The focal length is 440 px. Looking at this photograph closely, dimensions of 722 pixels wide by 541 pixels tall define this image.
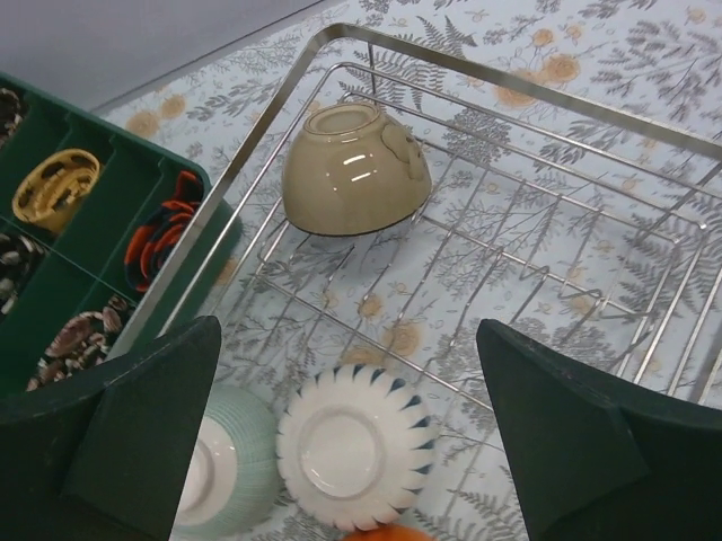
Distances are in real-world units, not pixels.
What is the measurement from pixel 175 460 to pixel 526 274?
1.013 ft

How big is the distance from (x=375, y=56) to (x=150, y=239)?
10.90 inches

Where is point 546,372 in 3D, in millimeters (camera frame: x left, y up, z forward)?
(-43, -22, 98)

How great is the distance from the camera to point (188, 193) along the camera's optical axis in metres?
0.370

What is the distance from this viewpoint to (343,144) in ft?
0.929

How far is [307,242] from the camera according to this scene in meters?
0.401

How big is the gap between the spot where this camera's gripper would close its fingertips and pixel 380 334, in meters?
0.221

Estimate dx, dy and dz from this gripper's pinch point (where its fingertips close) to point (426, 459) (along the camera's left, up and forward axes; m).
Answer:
(-0.049, -0.100, 0.132)

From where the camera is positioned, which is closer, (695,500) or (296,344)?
(695,500)

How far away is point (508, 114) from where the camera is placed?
1.290 ft

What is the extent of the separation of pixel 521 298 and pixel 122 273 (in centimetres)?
32.6

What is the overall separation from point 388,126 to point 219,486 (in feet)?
0.857

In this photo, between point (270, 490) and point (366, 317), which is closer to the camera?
point (270, 490)

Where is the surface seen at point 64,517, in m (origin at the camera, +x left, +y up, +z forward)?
(0.048, -0.041, 0.073)

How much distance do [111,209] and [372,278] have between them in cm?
24.7

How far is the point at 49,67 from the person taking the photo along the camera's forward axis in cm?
45.7

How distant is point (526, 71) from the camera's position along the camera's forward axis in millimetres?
401

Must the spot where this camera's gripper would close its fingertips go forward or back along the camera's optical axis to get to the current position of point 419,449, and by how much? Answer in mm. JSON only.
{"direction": "forward", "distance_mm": 128}

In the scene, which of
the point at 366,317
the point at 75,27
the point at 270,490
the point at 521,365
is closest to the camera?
the point at 521,365

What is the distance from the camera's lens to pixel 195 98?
0.471 m

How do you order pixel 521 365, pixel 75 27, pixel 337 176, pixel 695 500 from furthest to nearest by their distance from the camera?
1. pixel 75 27
2. pixel 337 176
3. pixel 521 365
4. pixel 695 500

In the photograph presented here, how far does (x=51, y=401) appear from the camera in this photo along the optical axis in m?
0.077

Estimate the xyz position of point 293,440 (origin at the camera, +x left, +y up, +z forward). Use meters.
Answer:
(0.038, -0.107, 0.285)

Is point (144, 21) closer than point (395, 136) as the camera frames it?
No

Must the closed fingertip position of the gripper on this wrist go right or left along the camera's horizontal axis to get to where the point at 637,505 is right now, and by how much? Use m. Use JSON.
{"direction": "right", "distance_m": 0.046}

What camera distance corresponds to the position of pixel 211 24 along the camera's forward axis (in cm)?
47.7

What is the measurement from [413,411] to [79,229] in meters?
0.322
